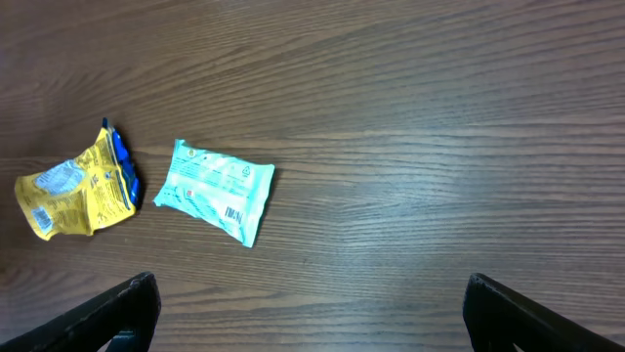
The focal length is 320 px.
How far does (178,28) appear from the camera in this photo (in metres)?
0.43

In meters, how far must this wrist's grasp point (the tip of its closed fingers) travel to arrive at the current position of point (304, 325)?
0.24

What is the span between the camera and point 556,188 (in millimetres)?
264

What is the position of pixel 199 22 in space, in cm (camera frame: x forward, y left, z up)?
(41.8, 14.6, 20.2)

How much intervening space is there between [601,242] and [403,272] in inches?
6.09

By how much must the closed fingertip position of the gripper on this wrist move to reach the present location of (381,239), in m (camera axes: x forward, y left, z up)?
(0.206, -0.068, -0.026)

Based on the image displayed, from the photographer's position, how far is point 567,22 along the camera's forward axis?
28.3 centimetres

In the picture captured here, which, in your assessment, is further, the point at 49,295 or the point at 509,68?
the point at 49,295

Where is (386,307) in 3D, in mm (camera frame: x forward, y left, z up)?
(290, -70, -122)

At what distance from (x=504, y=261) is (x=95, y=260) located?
1.520 ft

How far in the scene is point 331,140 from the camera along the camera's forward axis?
33.3cm

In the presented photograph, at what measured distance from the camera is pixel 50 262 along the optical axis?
42.8 centimetres

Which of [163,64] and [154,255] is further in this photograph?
[163,64]

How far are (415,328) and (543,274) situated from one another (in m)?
0.11

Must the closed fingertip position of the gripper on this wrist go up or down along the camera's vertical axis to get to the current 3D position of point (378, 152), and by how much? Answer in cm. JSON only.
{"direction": "up", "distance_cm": 5.7}

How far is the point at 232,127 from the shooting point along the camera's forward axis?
14.68 inches

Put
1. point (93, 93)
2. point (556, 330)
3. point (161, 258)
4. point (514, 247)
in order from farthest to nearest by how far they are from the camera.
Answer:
1. point (93, 93)
2. point (161, 258)
3. point (514, 247)
4. point (556, 330)

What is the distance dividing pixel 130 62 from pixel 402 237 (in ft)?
1.41

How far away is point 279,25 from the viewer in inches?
14.86

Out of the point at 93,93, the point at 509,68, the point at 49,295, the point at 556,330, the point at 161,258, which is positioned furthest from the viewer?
the point at 93,93

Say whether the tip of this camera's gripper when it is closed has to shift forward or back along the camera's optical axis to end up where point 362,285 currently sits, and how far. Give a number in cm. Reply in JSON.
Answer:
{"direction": "forward", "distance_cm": 20.4}

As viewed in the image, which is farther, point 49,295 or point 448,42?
point 49,295

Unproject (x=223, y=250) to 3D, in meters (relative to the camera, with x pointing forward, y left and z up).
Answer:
(0.350, 0.095, -0.084)

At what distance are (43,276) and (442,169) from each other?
52.5 cm

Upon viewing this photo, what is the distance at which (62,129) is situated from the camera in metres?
0.47

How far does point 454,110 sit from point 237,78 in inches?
9.67

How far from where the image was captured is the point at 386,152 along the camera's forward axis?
313 millimetres
